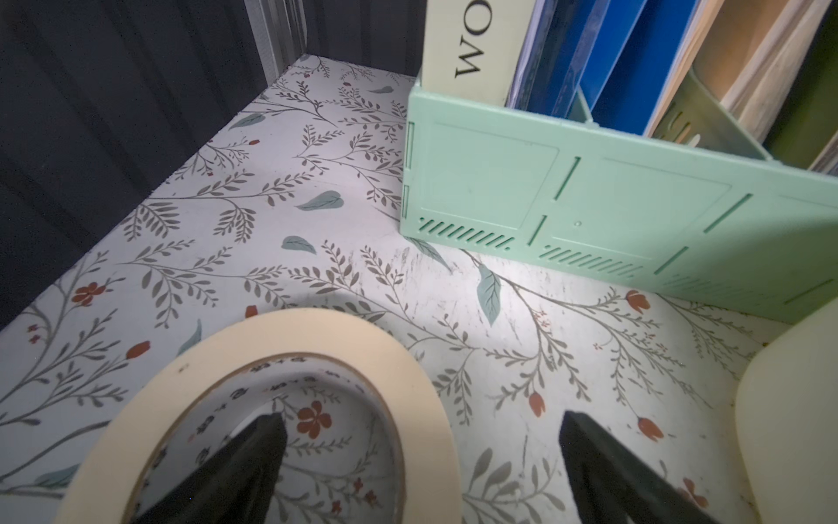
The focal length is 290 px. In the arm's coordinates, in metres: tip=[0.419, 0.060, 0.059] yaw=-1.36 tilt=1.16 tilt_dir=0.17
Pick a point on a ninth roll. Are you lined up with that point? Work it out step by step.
Ninth roll: at (353, 334)
Going straight down, the gripper lands at: (416, 433)
Gap right in the picture ≈ -0.026 m
Gap up in the picture ≈ 0.033 m
Picture right, in the arm's axes = (cos(yaw), sin(yaw)) = (cos(-1.36), sin(-1.36)) = (0.209, -0.978)
Picture up, in the arm's axes = (-sin(yaw), cos(yaw)) = (0.978, 0.209)
Move = gap right × picture right + gap up × picture up = -0.026 × (0.209, -0.978) + 0.033 × (0.978, 0.209) = (0.027, 0.032) m
Target = tip + move = (0.419, 0.060) + (0.027, 0.032) = (0.446, 0.092) m
Distance to move = √(0.027² + 0.032²) = 0.042 m
Lined up (within 0.02 m)? 0.042 ≥ 0.02, so no
